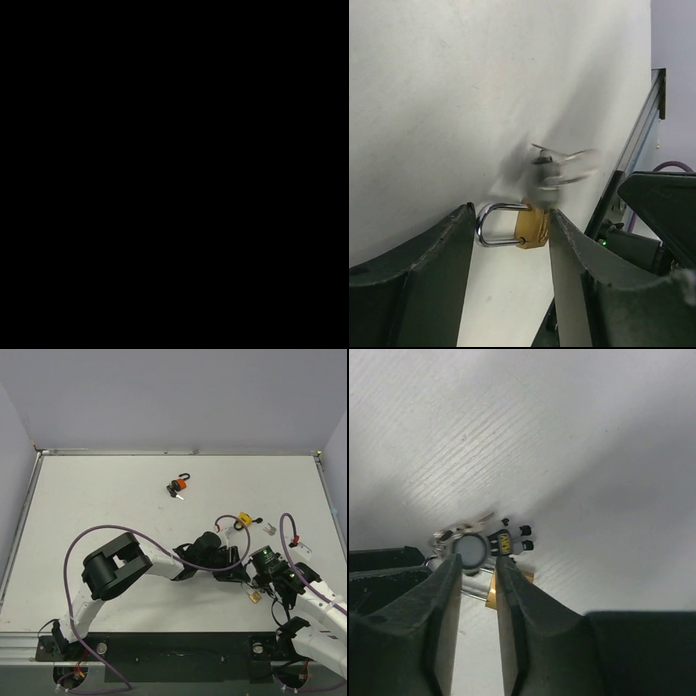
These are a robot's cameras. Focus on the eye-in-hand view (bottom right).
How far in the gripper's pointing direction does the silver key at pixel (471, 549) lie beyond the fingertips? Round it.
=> ~4 centimeters.
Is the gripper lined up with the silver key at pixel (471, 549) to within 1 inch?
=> No.
